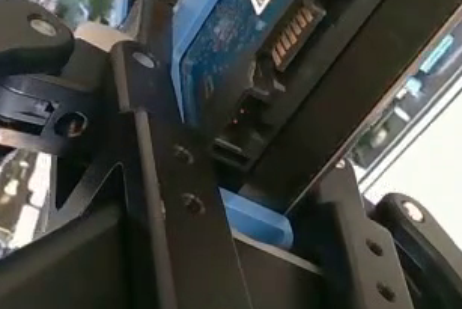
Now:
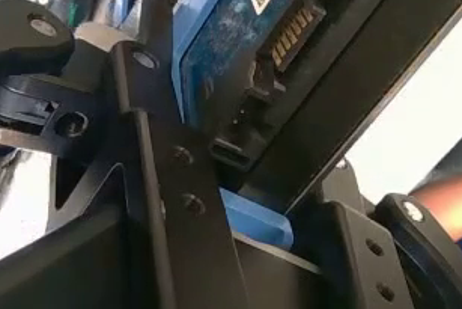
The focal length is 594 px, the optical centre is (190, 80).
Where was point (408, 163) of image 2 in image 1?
out of view
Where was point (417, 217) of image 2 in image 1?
on the gripper
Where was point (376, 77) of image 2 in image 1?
on the gripper
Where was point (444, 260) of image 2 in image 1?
on the gripper
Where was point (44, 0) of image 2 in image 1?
hidden
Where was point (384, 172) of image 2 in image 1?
out of view
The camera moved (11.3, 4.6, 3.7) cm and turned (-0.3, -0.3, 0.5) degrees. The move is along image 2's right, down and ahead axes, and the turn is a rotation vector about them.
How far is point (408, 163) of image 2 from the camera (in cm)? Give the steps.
Match in image 1: out of view, so can't triangulate
Estimated depth ≈ 59.6 cm
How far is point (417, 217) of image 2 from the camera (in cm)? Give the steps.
Match in image 1: it moves with the camera, so can't triangulate
Estimated depth ≈ 11.4 cm
